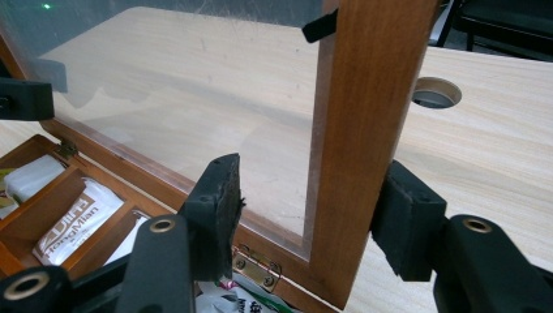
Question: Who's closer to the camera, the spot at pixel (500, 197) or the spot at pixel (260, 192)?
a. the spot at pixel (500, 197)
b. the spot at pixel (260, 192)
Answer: b.

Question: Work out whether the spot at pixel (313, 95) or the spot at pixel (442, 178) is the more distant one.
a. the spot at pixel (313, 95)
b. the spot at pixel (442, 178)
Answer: b.

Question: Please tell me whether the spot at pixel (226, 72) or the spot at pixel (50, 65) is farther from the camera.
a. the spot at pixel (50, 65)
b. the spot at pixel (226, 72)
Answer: a.

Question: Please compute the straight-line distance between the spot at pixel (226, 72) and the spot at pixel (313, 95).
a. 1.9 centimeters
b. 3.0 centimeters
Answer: b.

